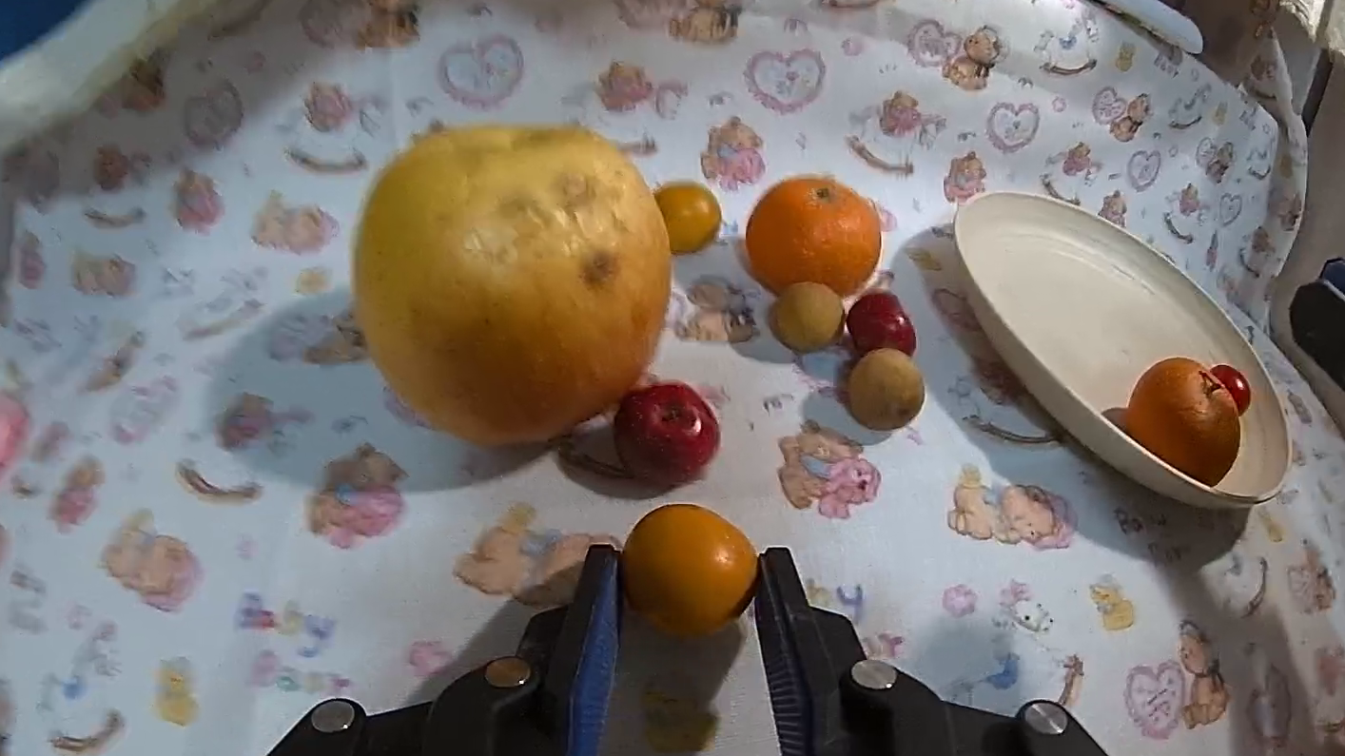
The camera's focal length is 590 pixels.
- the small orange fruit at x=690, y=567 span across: 1.1 inches
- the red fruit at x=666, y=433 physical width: 1.1 inches
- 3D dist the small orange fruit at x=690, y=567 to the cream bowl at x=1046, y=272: 9.4 inches
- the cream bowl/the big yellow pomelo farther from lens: The cream bowl
